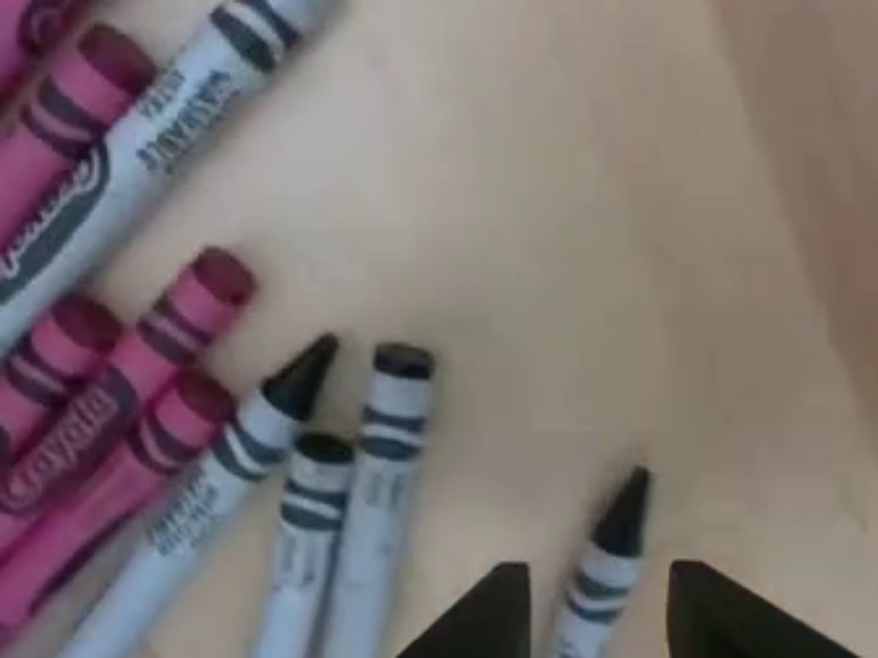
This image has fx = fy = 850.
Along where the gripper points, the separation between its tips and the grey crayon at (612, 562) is 1.1 centimetres.
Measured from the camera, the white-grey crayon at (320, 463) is 11.4 centimetres away.
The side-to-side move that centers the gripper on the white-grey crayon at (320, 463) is 3.9 centimetres to the left.
